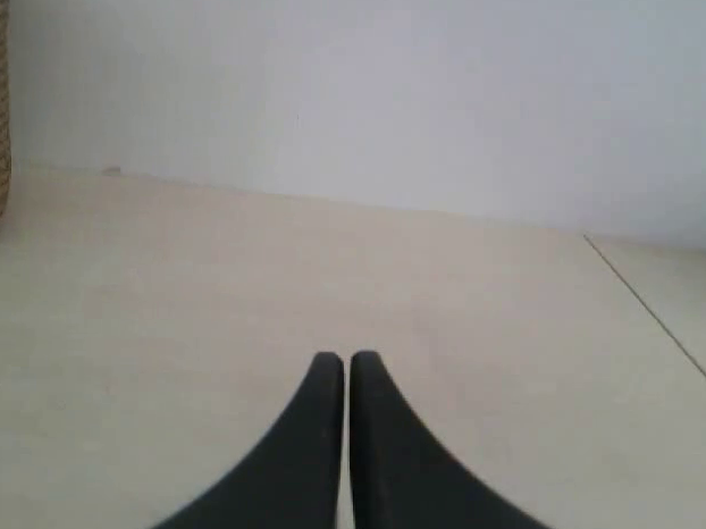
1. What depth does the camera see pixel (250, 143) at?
0.641 m
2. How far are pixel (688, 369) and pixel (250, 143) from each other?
0.493 m
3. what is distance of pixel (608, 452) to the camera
0.397 m
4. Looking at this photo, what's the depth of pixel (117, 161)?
0.650 m
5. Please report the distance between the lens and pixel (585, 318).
0.547 m
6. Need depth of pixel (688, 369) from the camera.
0.498 m
